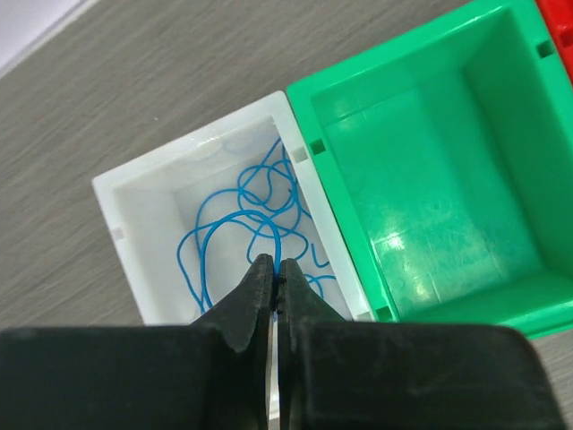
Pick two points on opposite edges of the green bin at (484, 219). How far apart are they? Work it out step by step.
Actual span: about 17.7 cm
Edge pixels: (400, 36), (533, 335)
Span in the image = sqrt((533 - 400)^2 + (335 - 36)^2) = 327 px
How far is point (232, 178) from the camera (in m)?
0.28
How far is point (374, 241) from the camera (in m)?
0.26
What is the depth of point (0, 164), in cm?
32.4
